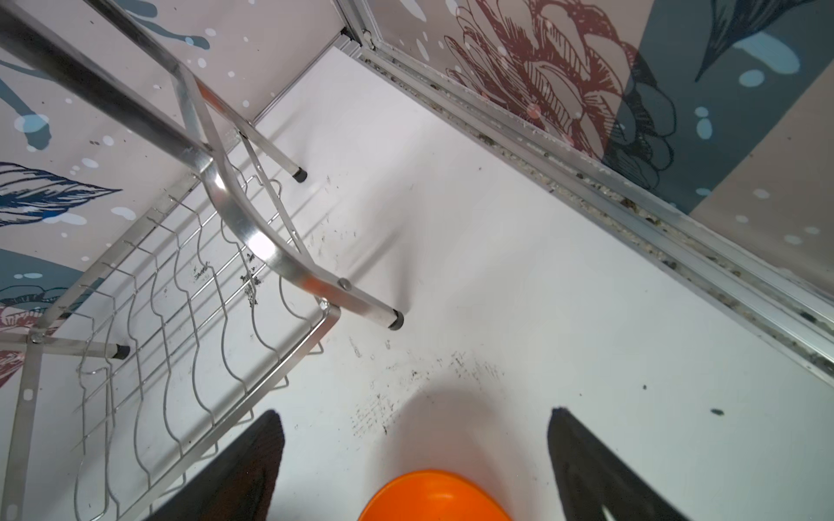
1. What's the distance to the dish rack at (189, 342) from the camera position? A rough figure will do.
about 34 centimetres
2. What's the distance to the plain orange bowl at (427, 494) from the camera position? A rough figure will do.
about 18 centimetres
3. Say the move that gets the fingers lined up with the plain orange bowl at (427, 494). A rough figure will do.
right: 1 centimetre, then down: 12 centimetres
4. How far is the dish rack at (189, 342) displaced sideways from the gripper fingers? A rough figure will do.
left: 26 centimetres
